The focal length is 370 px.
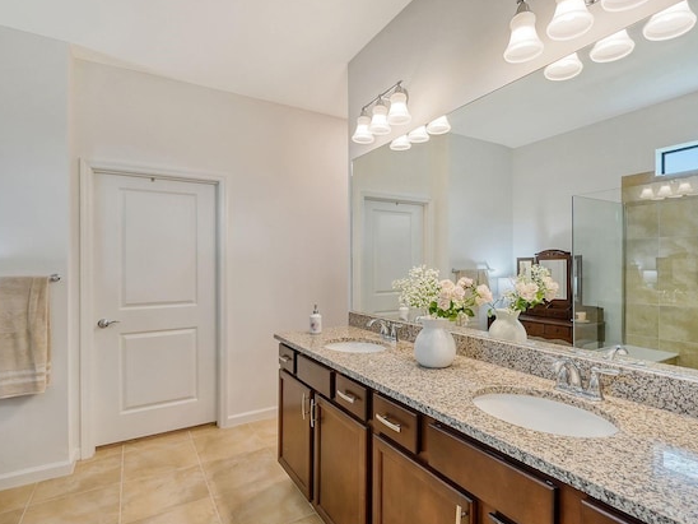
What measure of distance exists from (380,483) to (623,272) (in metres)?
1.12

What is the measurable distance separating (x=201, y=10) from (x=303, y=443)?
240cm

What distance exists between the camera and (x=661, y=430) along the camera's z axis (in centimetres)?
94

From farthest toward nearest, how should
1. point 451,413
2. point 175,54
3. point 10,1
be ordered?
point 175,54 > point 10,1 > point 451,413

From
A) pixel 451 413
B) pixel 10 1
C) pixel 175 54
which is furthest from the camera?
pixel 175 54

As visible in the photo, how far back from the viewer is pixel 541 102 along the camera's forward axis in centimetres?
150

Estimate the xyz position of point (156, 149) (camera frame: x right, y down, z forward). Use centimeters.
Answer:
(-141, -82, 271)

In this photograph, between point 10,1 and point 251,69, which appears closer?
point 10,1

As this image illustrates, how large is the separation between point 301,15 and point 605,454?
7.83ft

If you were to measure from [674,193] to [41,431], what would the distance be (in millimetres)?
3292

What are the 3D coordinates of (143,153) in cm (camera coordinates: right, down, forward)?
(-148, -78, 267)

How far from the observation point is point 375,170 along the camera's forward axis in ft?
8.19

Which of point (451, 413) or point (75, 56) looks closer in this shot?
point (451, 413)

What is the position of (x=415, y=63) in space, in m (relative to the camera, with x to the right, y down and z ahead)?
(0.38, -1.12, 2.09)

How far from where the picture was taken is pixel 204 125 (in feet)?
9.44

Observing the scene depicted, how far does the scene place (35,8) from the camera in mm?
2026

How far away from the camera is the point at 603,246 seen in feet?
4.30

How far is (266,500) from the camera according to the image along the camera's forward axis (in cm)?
206

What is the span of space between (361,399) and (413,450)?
318 millimetres

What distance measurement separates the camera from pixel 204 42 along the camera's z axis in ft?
7.69

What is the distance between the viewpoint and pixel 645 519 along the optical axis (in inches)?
24.9

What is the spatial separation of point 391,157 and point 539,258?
117 centimetres

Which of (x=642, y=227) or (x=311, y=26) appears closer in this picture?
(x=642, y=227)
